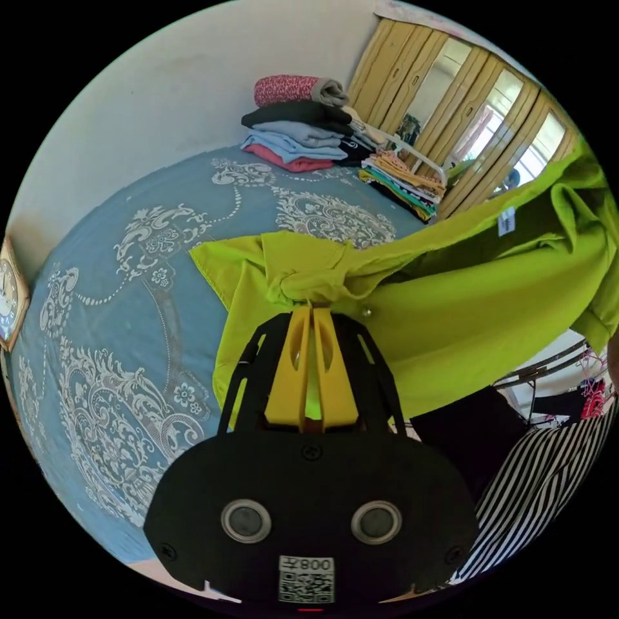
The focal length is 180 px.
the spot at pixel (191, 264) observed depth: 36.6 cm
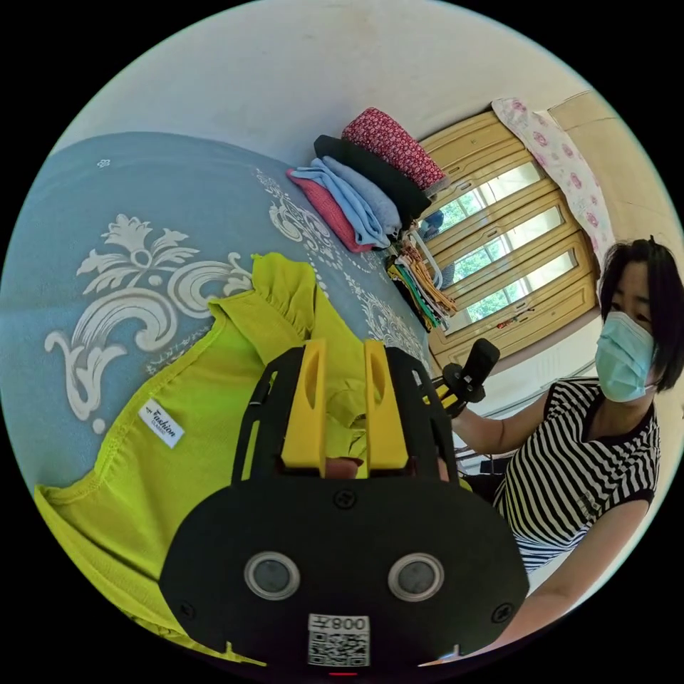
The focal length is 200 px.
the spot at pixel (336, 206) observed depth: 53.9 cm
